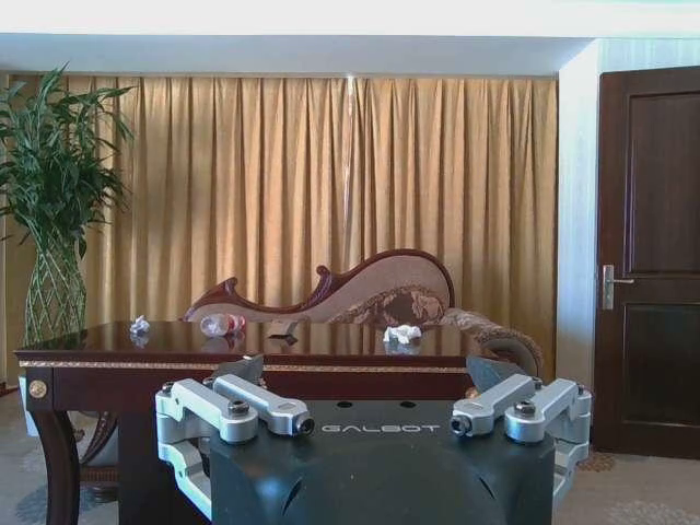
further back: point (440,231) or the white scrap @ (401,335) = point (440,231)
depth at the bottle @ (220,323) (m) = 1.18
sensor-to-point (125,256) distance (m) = 3.19
